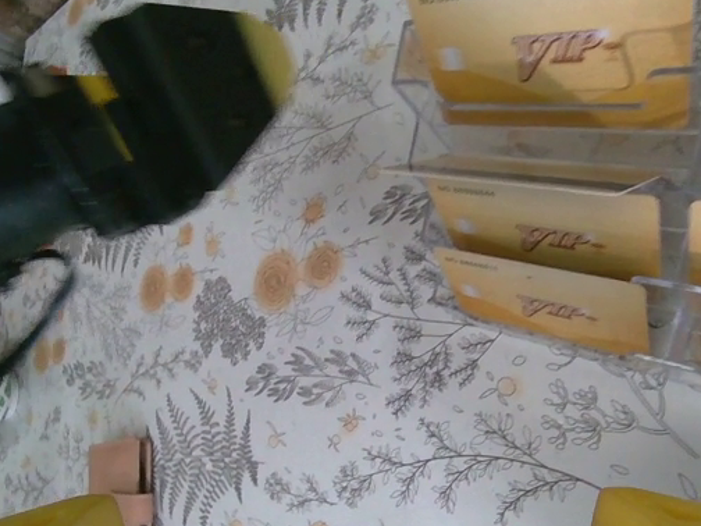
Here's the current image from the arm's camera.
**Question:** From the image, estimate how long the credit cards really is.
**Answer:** 83 mm

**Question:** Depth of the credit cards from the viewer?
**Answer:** 200 mm

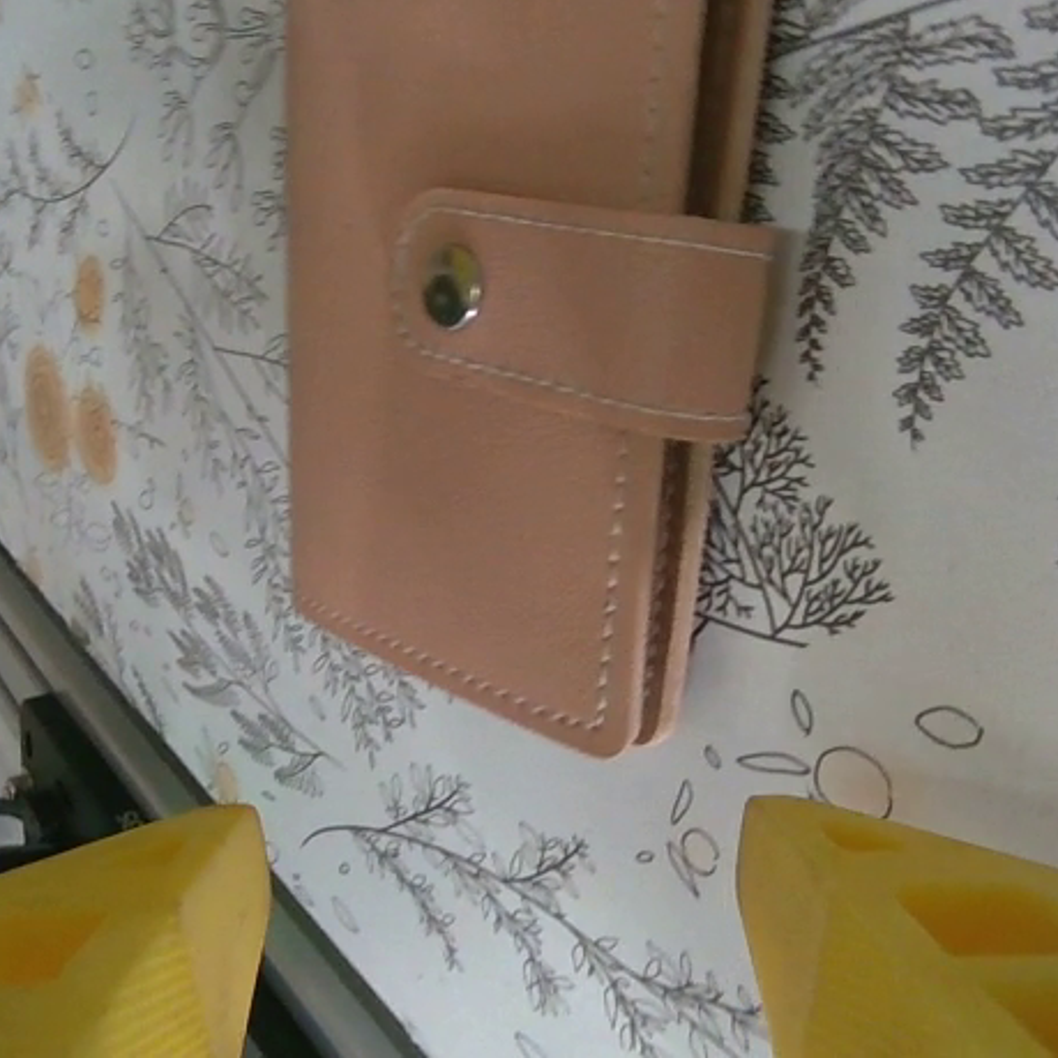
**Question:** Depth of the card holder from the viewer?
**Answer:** 112 mm

